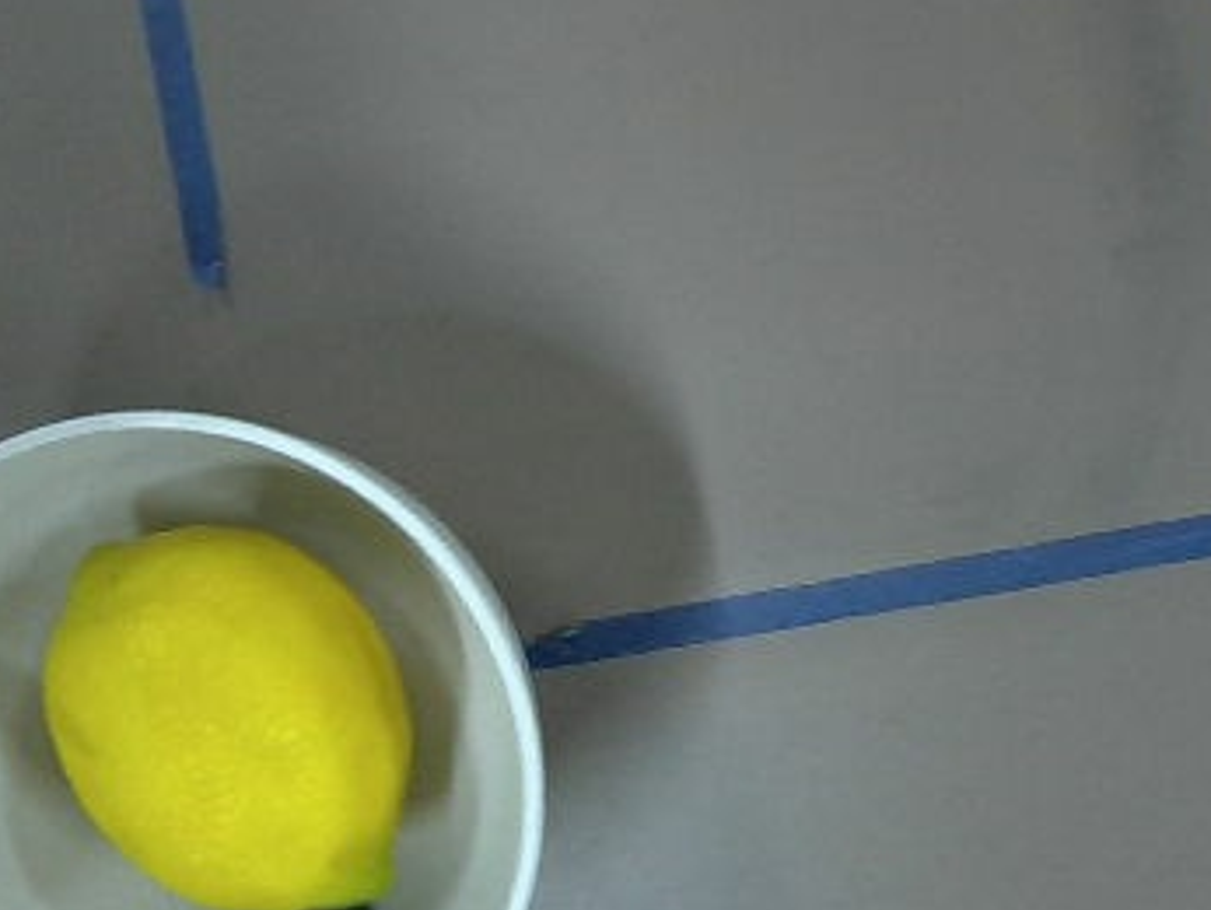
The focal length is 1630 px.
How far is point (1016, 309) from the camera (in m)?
0.373
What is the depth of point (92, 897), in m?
0.373
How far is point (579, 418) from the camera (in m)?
0.380
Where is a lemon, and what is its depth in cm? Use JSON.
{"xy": [229, 726], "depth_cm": 33.6}
